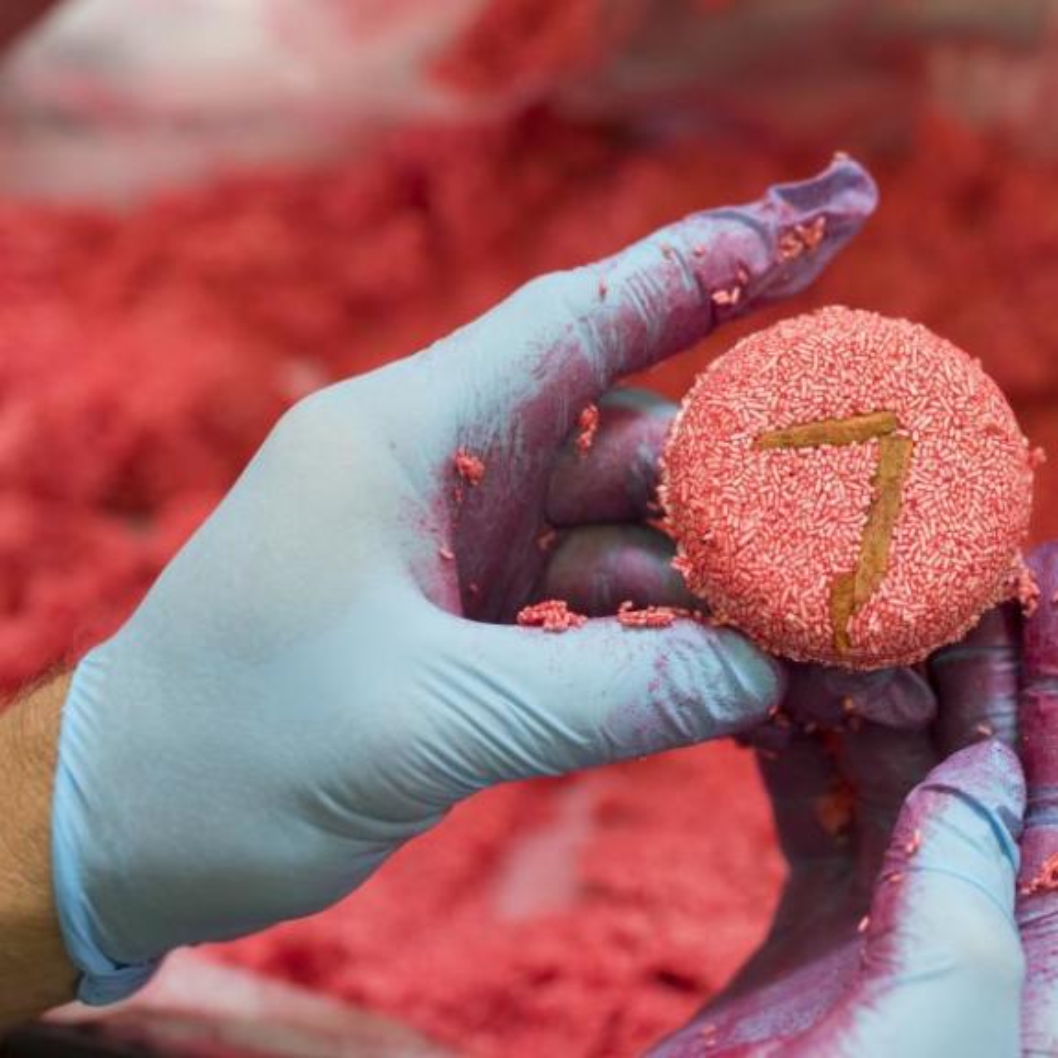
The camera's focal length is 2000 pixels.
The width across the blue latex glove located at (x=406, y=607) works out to 82 mm.
